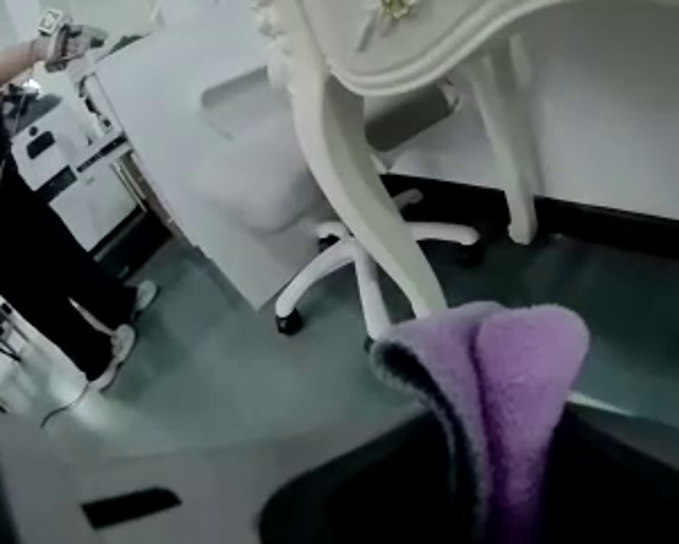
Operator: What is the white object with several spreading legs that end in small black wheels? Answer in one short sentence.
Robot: It is the base of a swivel chair or stool.
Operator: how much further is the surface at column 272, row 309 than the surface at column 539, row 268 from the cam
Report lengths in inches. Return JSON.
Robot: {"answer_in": 16.0}
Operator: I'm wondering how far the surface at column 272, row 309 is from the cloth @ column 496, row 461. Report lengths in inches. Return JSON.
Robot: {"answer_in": 39.6}
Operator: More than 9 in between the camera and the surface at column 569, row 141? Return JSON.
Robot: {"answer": true}
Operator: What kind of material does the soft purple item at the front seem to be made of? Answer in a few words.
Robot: Fuzzy fabric
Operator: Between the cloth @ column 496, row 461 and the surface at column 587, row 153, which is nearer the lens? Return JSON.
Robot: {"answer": "cloth @ column 496, row 461"}
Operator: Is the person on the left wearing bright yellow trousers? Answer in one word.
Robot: No
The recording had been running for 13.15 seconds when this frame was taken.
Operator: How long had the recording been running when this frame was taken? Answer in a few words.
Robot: 13.15 seconds
